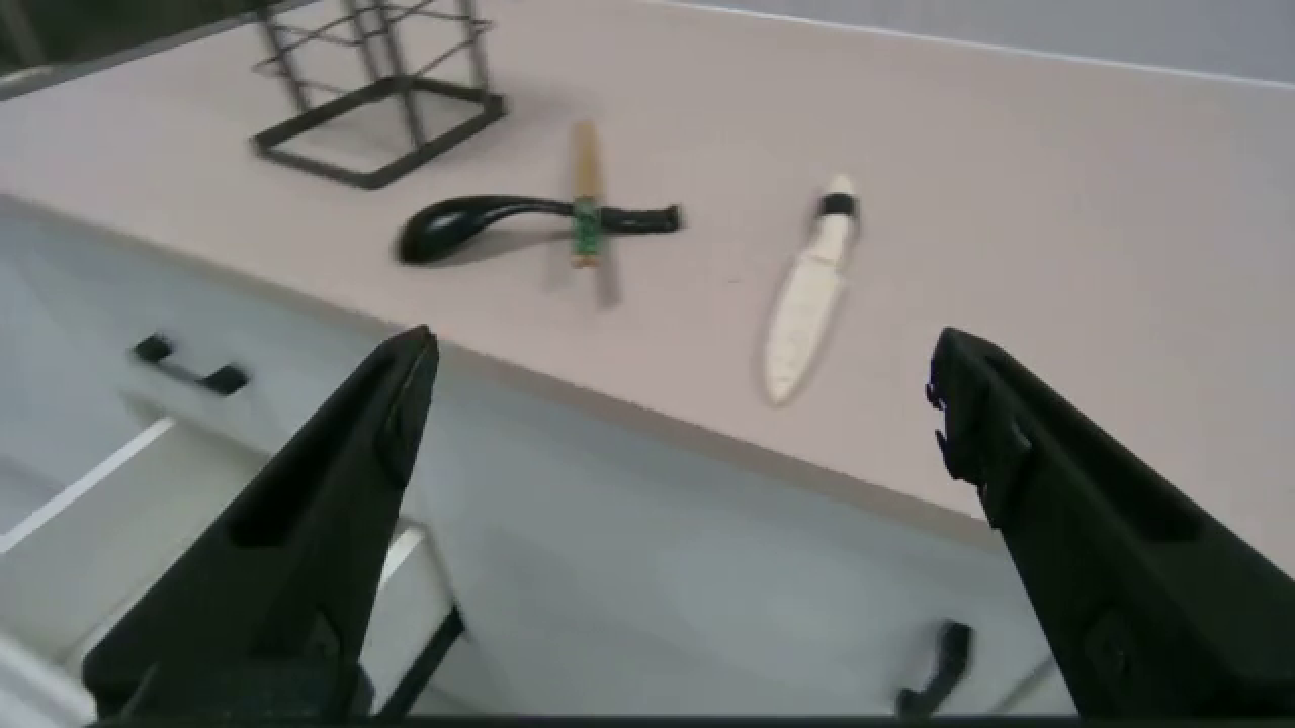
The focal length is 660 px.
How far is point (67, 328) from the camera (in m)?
0.59
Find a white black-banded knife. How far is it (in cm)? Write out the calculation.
Location: (810, 314)
Opposite edges: (785, 280), (838, 301)
Size in the image = √((838 − 785)² + (301 − 280)²) = 57 px
True size ≈ 2.9 cm
Depth = focal length × true size ÷ size in the image = 660 × 2.9 ÷ 57 = 33.6 cm
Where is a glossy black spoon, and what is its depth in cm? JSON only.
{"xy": [456, 229], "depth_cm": 36.3}
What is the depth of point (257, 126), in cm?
49.7
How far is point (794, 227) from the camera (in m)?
0.40
